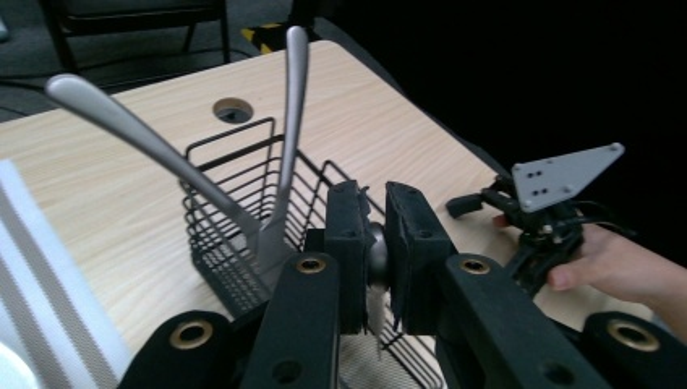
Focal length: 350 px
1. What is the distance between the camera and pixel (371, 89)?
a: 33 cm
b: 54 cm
b
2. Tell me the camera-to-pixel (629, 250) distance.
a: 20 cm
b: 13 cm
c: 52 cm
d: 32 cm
d
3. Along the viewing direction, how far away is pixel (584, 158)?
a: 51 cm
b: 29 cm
b
